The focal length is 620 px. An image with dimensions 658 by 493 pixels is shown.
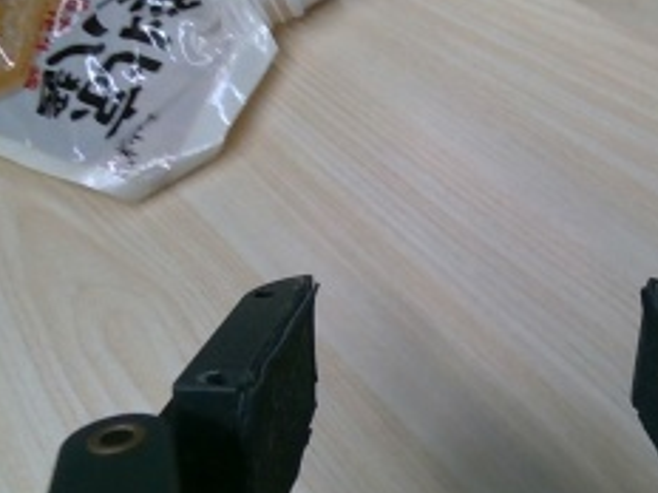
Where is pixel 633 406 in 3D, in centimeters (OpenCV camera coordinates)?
(6.0, 3.2, 11.4)

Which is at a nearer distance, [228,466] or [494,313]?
[228,466]

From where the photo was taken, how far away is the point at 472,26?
0.181 metres

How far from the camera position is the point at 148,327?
164 mm

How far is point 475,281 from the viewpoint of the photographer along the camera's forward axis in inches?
5.60

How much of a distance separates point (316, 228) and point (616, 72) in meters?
0.090

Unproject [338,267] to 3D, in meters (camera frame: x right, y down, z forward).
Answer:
(0.003, 0.005, 0.155)

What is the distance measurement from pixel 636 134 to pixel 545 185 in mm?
27

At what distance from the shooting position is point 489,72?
0.171m

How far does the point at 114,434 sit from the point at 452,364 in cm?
8.3

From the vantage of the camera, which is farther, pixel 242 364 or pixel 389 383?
pixel 389 383

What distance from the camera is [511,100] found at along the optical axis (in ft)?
0.537

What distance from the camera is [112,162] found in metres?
0.183

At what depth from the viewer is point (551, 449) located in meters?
0.119

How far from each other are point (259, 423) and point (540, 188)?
0.340 feet

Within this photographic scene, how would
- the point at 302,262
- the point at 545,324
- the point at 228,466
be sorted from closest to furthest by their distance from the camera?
the point at 228,466 → the point at 545,324 → the point at 302,262

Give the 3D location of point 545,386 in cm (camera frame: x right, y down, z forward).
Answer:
(4.6, 3.0, 12.5)

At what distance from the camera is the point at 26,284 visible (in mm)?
184

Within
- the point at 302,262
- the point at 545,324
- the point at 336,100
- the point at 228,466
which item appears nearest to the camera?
the point at 228,466

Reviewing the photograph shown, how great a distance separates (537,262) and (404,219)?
0.117 ft

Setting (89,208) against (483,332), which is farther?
(89,208)

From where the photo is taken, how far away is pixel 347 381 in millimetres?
140

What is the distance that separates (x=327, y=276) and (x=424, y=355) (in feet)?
0.107
